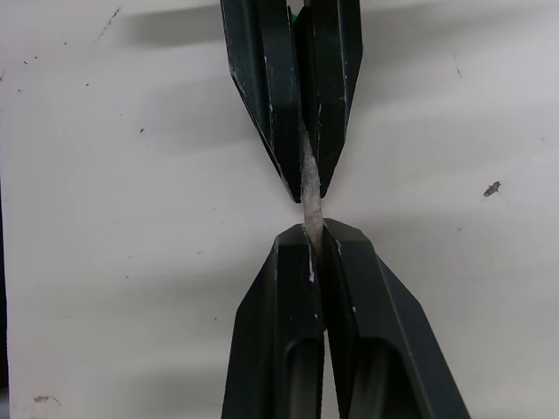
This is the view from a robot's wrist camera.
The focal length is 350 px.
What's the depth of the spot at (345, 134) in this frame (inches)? 3.7 inches
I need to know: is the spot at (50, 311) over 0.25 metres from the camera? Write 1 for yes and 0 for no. 0
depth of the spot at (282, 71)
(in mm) 85 millimetres
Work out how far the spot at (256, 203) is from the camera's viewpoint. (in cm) 11.7 centimetres
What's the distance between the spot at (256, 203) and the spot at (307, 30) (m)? 0.054 metres
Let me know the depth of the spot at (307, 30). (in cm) 8.7 centimetres
